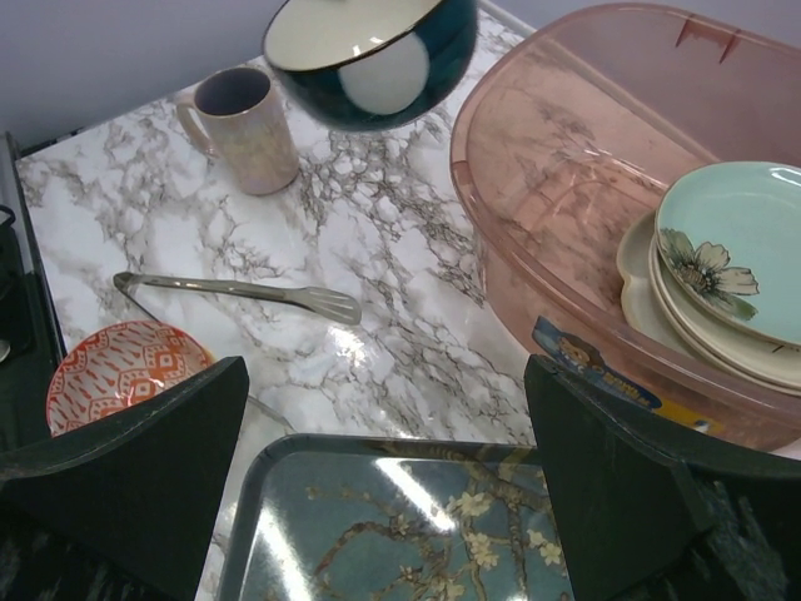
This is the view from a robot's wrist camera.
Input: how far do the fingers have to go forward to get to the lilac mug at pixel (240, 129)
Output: approximately 38.0 centimetres
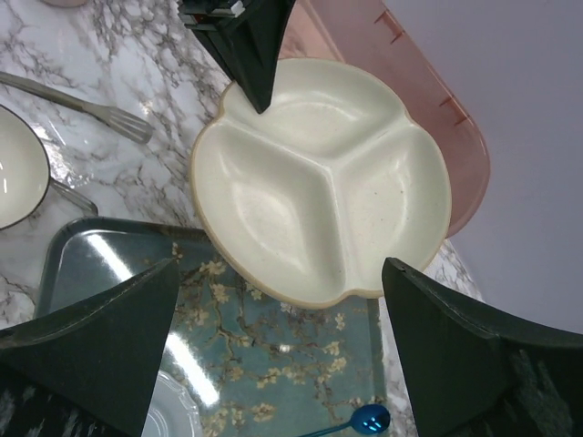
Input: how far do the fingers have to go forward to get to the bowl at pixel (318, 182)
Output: approximately 12.4 centimetres
